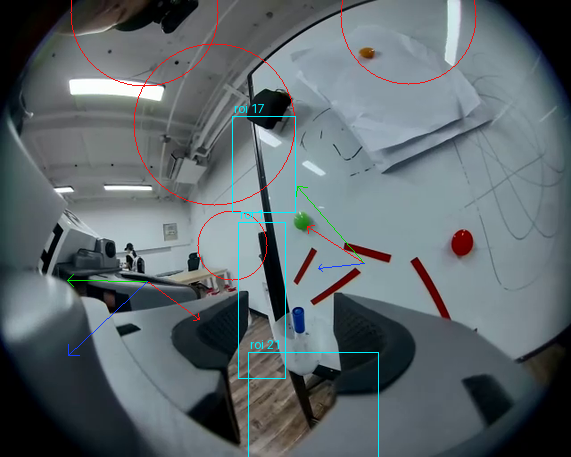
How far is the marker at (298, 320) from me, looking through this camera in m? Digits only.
0.160

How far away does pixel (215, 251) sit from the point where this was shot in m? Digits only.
2.666

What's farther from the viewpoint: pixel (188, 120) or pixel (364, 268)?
pixel (188, 120)

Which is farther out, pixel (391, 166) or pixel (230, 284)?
pixel (230, 284)

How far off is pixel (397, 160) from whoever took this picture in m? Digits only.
0.127

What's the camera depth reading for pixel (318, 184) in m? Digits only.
0.203

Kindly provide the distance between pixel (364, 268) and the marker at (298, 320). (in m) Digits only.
0.114

